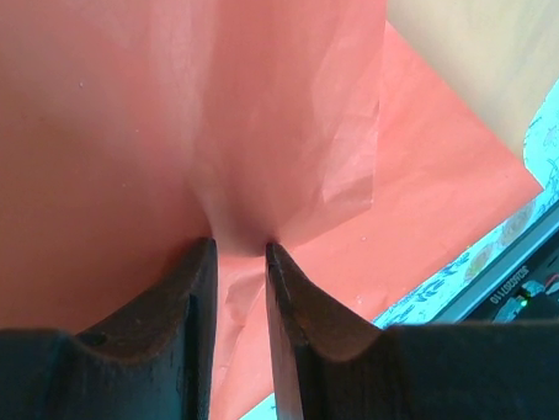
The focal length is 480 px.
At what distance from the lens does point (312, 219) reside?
172 mm

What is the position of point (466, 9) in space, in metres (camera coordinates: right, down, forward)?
(0.067, -0.073, 0.178)

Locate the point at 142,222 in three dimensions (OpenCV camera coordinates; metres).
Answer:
(-0.036, 0.003, 0.126)

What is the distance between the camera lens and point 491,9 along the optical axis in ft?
0.617

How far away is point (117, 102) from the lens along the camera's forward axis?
10.5 cm

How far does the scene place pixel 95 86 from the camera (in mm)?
100

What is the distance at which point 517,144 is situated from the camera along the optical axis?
26.9 centimetres

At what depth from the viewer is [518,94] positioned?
24.1 cm

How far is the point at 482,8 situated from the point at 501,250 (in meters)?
0.209

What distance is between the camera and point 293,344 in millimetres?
73

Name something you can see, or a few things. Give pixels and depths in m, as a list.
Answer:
- paper (69, 78): 0.095 m

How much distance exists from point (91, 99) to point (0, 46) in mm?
21

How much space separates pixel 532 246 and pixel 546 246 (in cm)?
2.8

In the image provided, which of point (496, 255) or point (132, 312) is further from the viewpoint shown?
point (496, 255)

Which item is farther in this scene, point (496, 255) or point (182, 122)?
point (496, 255)

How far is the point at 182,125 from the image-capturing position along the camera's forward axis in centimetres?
11.9

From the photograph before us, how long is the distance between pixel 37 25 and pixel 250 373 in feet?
0.530
